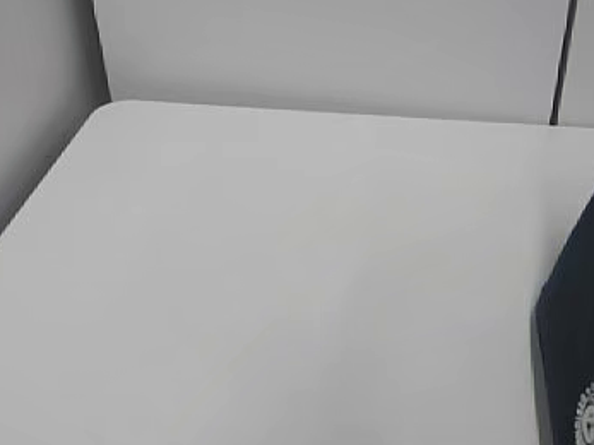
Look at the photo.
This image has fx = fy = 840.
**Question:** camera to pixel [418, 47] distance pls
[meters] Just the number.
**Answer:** 0.502

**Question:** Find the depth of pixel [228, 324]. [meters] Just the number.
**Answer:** 0.382

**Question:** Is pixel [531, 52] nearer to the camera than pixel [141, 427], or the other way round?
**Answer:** pixel [141, 427]

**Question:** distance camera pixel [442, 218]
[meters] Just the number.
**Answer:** 0.425

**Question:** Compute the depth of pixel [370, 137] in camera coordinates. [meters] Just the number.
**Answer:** 0.479

